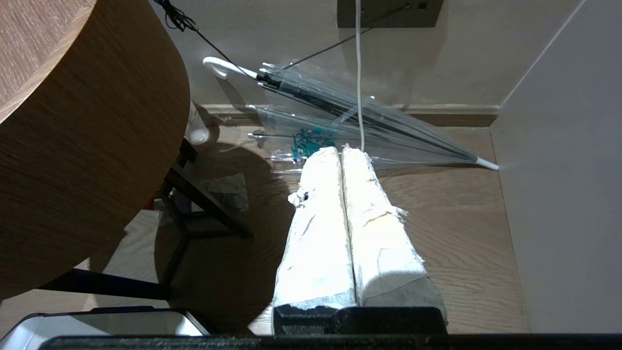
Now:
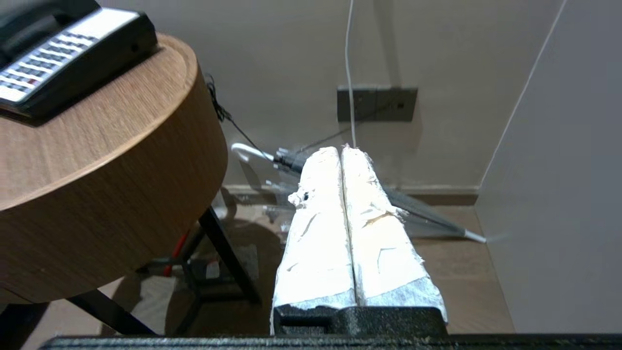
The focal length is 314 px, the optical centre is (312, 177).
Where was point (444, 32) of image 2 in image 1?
out of view
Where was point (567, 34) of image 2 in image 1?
out of view
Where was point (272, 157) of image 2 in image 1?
[254, 74]
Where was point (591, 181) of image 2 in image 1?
out of view
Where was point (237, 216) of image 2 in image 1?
[220, 139]
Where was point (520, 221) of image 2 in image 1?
[548, 156]
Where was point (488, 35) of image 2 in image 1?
out of view
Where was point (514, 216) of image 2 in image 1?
[542, 149]
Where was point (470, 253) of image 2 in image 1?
[479, 183]
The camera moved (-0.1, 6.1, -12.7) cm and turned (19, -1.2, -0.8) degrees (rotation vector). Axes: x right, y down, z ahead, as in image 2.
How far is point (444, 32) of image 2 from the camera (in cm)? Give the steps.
Same point in image 1: out of view, so can't triangulate
Depth by eye ~ 57.6 cm
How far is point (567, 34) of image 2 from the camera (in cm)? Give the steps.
Same point in image 1: out of view, so can't triangulate
Depth by eye ~ 51.7 cm
